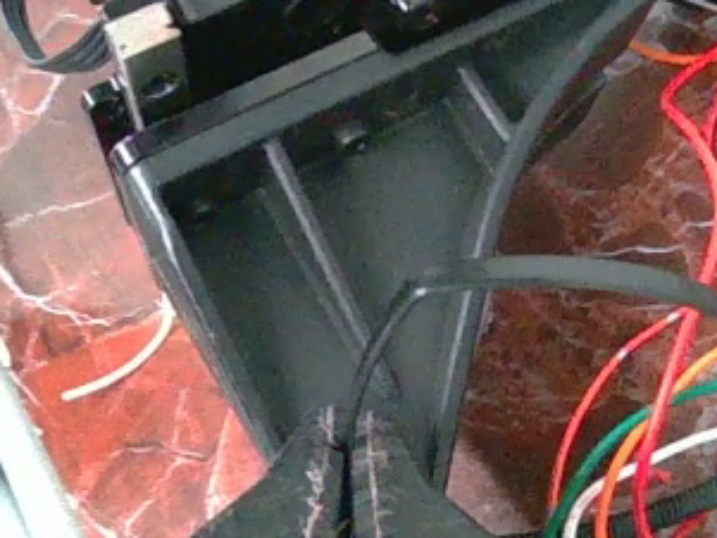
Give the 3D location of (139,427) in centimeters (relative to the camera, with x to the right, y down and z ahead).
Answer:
(-6.1, 4.4, 26.0)

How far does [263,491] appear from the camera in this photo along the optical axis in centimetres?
10.3

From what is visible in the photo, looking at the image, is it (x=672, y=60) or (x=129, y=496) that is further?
(x=129, y=496)

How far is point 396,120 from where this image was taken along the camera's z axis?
16.4 cm

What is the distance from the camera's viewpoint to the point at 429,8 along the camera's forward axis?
150 mm

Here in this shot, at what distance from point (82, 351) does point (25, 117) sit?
0.389ft

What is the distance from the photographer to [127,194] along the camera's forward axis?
14.9 centimetres

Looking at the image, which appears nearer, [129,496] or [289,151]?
[289,151]

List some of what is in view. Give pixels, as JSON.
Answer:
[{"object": "black zip tie", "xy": [639, 291]}]

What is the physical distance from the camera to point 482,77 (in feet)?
0.535

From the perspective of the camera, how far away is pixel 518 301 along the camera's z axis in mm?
219

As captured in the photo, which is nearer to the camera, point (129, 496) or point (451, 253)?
point (451, 253)

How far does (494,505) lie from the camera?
0.654 feet

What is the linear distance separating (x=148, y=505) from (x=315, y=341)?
11.6cm

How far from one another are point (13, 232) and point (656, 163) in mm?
222

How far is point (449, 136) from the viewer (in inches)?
6.54

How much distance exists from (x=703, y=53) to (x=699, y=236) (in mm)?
50

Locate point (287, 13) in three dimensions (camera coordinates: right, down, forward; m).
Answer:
(-0.011, -0.040, 0.150)
